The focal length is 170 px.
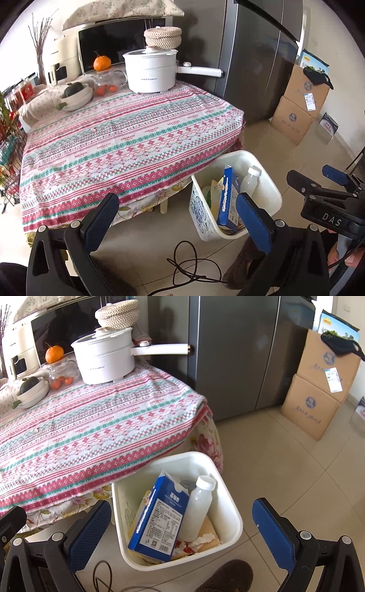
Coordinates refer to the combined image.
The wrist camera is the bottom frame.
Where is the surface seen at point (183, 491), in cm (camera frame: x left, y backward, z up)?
(-0.2, -37.2, -9.5)

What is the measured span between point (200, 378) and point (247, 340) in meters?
0.276

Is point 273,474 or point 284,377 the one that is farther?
point 284,377

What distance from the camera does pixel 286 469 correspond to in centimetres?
69.9

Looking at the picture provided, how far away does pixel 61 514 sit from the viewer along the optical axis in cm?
28.6

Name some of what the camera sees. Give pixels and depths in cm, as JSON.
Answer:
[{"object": "white bottle", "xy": [198, 507], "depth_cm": 35.3}, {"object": "white trash bin", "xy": [230, 515], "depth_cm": 31.4}, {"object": "blue carton", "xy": [159, 517], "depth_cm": 30.3}]

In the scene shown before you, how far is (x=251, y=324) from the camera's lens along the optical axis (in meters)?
0.512

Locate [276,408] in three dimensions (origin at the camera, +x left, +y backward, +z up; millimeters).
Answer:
(-657, -1048, 287)

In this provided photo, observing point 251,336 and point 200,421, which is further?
point 251,336

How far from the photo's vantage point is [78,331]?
19.92 inches

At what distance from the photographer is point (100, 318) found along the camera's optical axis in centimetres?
41.8

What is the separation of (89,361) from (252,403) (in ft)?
2.678

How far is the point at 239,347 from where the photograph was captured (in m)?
0.575

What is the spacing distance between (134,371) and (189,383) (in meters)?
0.226

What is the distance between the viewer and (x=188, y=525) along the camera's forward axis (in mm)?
364

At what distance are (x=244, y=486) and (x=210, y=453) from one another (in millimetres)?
239

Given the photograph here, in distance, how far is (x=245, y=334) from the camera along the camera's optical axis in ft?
1.769

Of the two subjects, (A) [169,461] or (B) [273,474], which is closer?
(A) [169,461]
